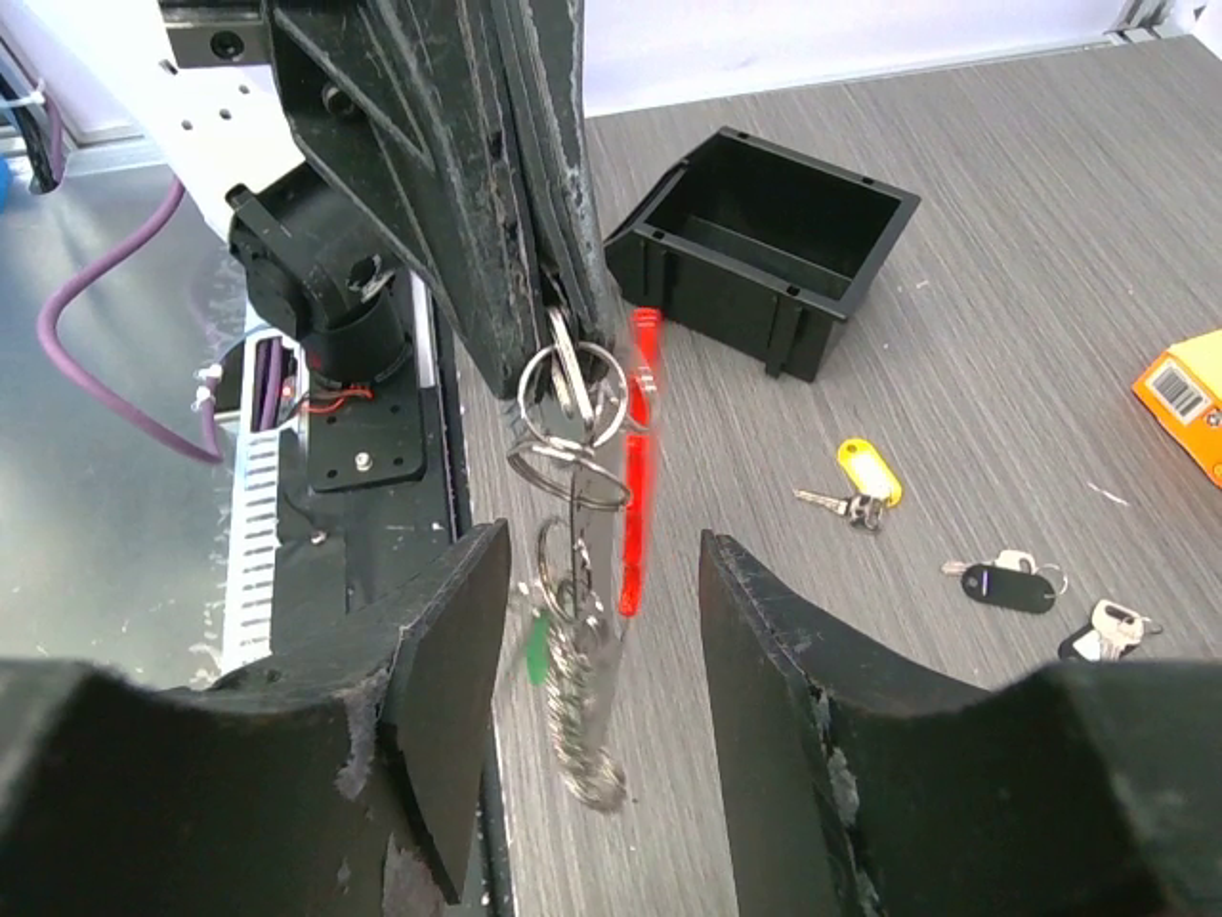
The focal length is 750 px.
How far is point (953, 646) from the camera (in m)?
0.39
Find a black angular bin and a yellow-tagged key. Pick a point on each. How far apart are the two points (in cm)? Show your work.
Black angular bin: at (757, 243), depth ≈ 54.9 cm
Yellow-tagged key: at (860, 457), depth ≈ 45.1 cm
Difference in the image plane ≈ 16.3 cm
Depth difference = 54.9 − 45.1 = 9.8 cm
Total distance = √(difference in the image plane² + depth difference²) = √(16.3² + 9.8²) = 19.0 cm
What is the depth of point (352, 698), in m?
0.07
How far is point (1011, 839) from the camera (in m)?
0.04
